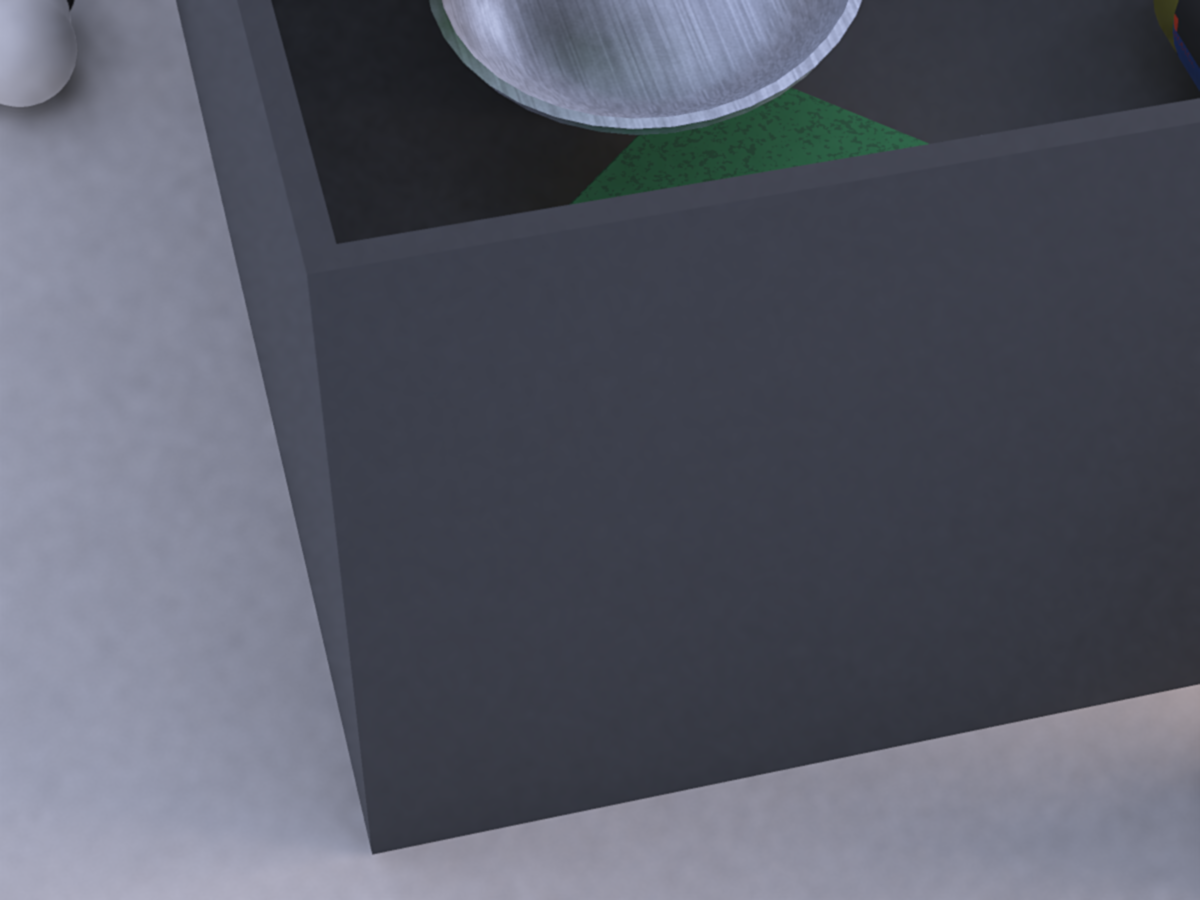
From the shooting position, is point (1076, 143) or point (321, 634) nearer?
point (1076, 143)

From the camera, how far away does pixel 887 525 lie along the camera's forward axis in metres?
0.545

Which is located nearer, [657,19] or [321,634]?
[321,634]

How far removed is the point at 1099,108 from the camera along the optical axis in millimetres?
744

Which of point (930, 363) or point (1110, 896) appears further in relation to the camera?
point (1110, 896)

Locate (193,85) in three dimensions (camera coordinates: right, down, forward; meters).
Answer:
(-0.112, -0.101, 0.756)

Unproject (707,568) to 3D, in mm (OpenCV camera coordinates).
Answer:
(21, 23, 540)

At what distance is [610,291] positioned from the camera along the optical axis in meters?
0.478

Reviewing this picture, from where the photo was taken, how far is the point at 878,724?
594mm

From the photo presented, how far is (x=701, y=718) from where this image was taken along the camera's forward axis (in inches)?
22.69

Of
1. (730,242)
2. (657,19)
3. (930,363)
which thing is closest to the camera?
(730,242)

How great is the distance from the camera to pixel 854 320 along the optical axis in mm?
499

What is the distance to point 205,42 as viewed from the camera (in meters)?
0.655

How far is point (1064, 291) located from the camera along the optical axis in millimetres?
507

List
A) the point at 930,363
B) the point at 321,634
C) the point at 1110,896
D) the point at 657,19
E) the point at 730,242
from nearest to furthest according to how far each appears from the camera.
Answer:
1. the point at 730,242
2. the point at 930,363
3. the point at 1110,896
4. the point at 321,634
5. the point at 657,19

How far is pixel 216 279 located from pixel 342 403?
23.0 centimetres

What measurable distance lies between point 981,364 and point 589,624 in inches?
3.70

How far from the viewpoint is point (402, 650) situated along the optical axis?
21.09 inches

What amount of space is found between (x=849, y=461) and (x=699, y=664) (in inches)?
2.41

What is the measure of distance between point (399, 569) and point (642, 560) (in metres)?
0.049

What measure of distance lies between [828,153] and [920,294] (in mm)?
187

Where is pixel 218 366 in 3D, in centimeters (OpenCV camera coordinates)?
(-9.5, -2.1, 68.2)

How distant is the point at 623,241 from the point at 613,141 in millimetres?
269
